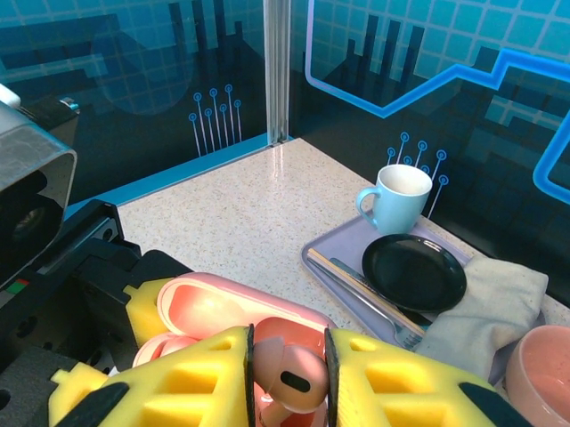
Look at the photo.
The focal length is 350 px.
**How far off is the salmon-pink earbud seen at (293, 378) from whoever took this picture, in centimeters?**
I'd estimate 8.4 centimeters.

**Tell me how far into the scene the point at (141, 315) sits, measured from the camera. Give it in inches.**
The depth is 4.4 inches.

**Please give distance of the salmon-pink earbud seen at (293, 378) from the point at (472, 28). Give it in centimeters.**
Looks like 53.3 centimeters.

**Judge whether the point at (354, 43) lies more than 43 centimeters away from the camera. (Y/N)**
Y

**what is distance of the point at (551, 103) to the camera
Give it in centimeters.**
Close to 42.3 centimeters.

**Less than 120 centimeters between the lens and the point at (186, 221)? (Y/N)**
Y

